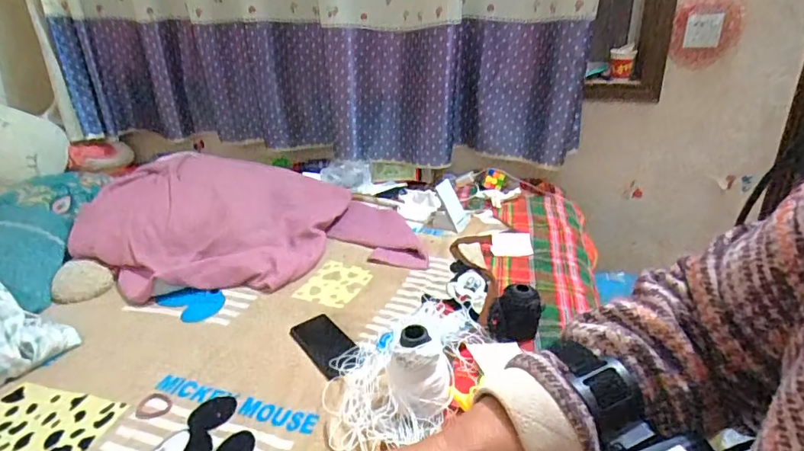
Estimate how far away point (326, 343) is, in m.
0.887
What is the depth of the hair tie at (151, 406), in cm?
75.3
